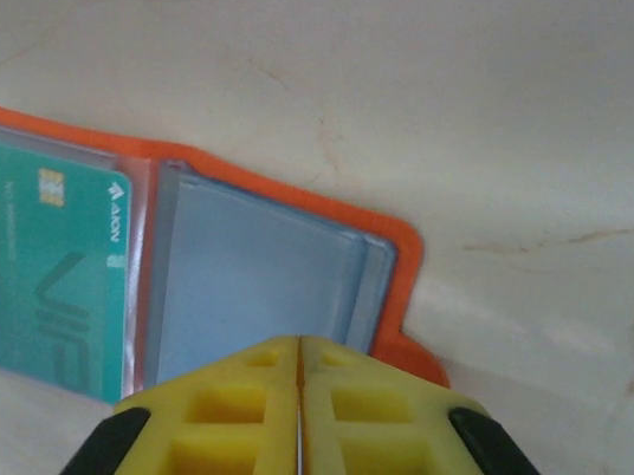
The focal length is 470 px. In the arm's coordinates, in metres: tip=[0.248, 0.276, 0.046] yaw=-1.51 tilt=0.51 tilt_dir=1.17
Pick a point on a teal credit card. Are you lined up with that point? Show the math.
Teal credit card: at (51, 215)
Going straight down, the gripper lands at: (350, 296)
Offset right in the picture ≈ -0.090 m
Offset up in the picture ≈ 0.014 m
Picture right, in the arm's axes = (cos(yaw), sin(yaw)) = (cos(-1.51), sin(-1.51)) = (0.061, -0.998)
Picture up, in the arm's axes = (-sin(yaw), cos(yaw)) = (0.998, 0.061)
Move = offset right × picture right + offset up × picture up = -0.090 × (0.061, -0.998) + 0.014 × (0.998, 0.061) = (0.008, 0.091) m
Goal = tip + move = (0.248, 0.276) + (0.008, 0.091) = (0.256, 0.367) m
Distance to move = √(0.008² + 0.091²) = 0.091 m
Lined up (within 0.02 m)? 0.091 ≥ 0.02, so no
